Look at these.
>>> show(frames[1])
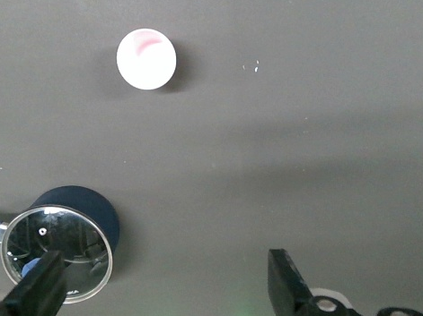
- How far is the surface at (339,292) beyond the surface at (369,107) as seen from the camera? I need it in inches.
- 4.5 in
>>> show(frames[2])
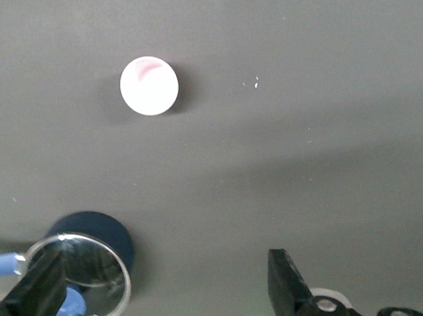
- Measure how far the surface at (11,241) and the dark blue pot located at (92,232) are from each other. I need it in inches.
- 7.3 in
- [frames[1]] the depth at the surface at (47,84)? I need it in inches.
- 20.4 in
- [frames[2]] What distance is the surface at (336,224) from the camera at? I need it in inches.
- 24.5 in
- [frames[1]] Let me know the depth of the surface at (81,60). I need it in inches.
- 20.1 in
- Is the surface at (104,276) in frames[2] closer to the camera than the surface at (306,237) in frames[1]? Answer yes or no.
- yes
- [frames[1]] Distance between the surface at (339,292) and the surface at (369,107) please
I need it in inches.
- 13.7 in
